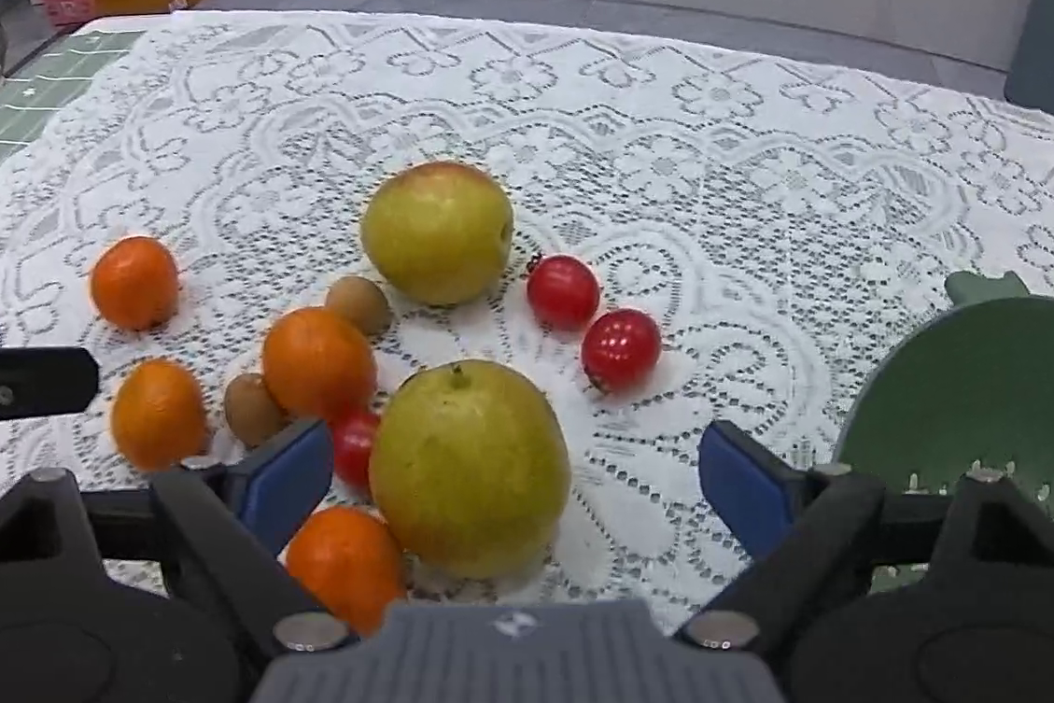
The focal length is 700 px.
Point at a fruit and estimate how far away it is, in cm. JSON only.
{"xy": [469, 471], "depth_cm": 19.4}
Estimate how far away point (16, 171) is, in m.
0.436
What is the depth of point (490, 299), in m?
0.321
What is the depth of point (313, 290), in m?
0.331
